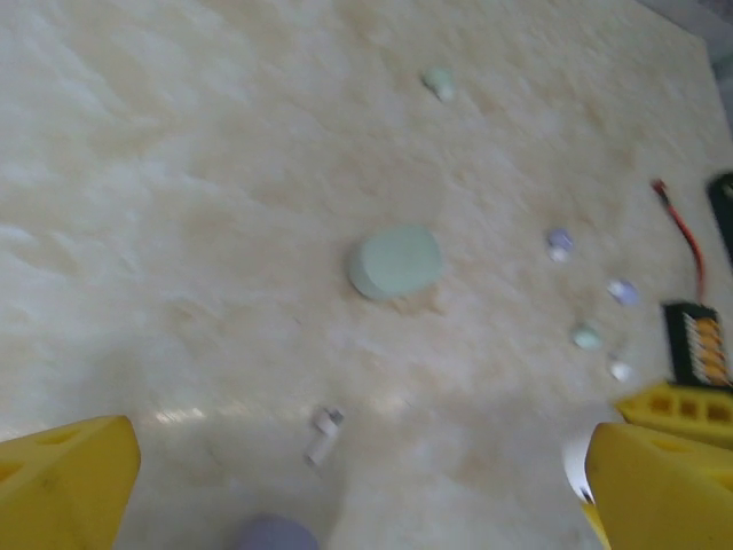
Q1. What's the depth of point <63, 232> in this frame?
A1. 21.1 cm

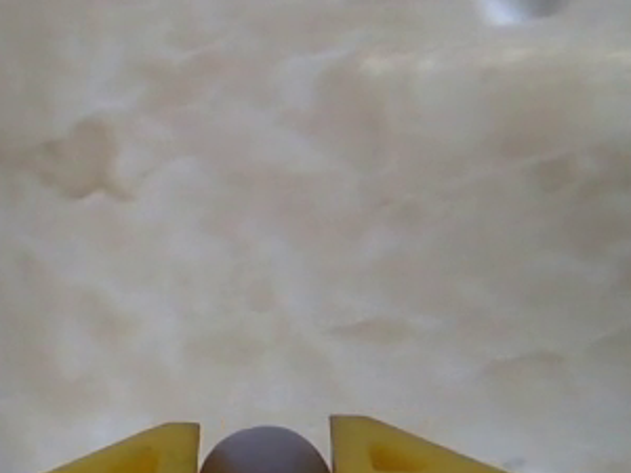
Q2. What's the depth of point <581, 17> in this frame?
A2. 15.2 cm

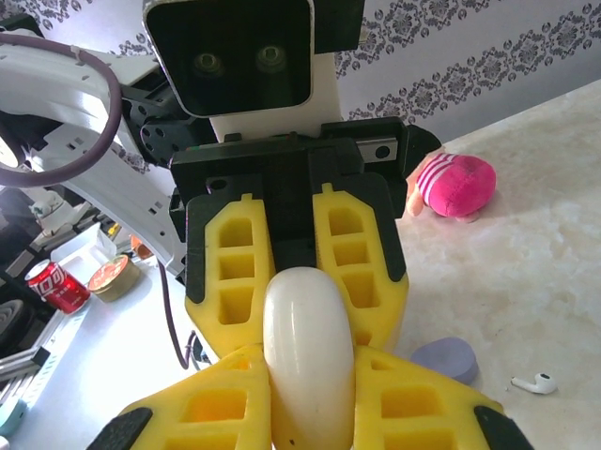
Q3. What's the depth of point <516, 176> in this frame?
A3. 50.4 cm

